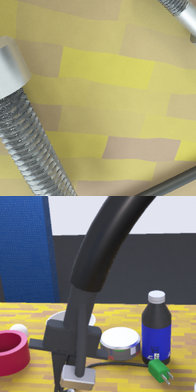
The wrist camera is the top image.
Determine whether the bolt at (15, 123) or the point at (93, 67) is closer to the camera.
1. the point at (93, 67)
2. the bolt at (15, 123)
2
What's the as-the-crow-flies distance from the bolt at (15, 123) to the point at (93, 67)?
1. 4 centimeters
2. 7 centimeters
1
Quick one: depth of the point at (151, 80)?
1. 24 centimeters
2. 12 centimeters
2
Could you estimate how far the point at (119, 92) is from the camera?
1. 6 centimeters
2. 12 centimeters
2
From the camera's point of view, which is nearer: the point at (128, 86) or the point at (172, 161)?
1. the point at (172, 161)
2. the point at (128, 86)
2
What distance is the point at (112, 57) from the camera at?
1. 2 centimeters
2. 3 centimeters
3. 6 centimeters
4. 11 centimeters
4
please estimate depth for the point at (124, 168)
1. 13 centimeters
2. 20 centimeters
1
